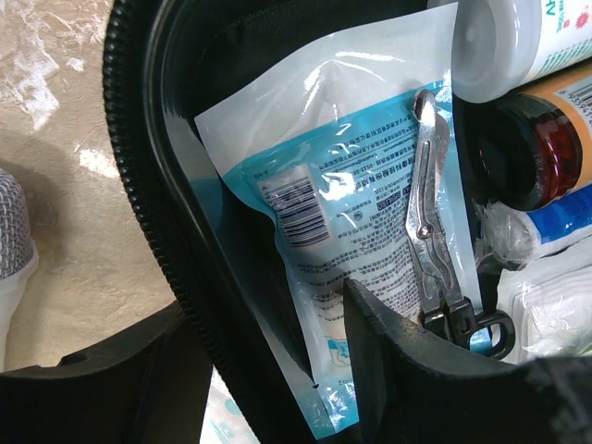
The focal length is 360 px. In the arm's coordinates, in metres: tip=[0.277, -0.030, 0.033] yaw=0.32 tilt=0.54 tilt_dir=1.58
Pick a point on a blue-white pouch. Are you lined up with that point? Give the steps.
Blue-white pouch: pixel (311, 143)
Spot straight below the gripper: (280, 278)
Error right in the picture: about 0.011 m
Error up in the picture: about 0.058 m
Picture right, in the arm's axes = (cos(yaw), sin(yaw)) = (cos(0.32), sin(0.32)) = (0.949, 0.315)
Picture up, in the arm's axes = (-sin(yaw), cos(yaw)) = (-0.315, 0.949)
Move = error right * picture right + error up * picture up = 0.011 * (0.949, 0.315) + 0.058 * (-0.315, 0.949) = (-0.008, 0.059) m
Goal = tip + move = (0.277, -0.030) + (-0.008, 0.059) = (0.269, 0.029) m
Distance to move = sqrt((-0.008)^2 + 0.059^2) = 0.060 m
Lined up (within 0.02 m)? 0.060 >= 0.02, so no
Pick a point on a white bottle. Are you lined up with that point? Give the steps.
White bottle: pixel (511, 42)
Spot straight below the gripper: (280, 278)
Error right in the picture: about 0.065 m
Error up in the picture: about 0.089 m
Picture right, in the arm's axes = (cos(yaw), sin(yaw)) = (cos(0.32), sin(0.32)) = (0.949, 0.315)
Picture up, in the arm's axes = (-sin(yaw), cos(yaw)) = (-0.315, 0.949)
Move = error right * picture right + error up * picture up = 0.065 * (0.949, 0.315) + 0.089 * (-0.315, 0.949) = (0.034, 0.105) m
Goal = tip + move = (0.277, -0.030) + (0.034, 0.105) = (0.311, 0.075) m
Distance to move = sqrt(0.034^2 + 0.105^2) = 0.110 m
Lined up (within 0.02 m)? 0.110 >= 0.02, so no
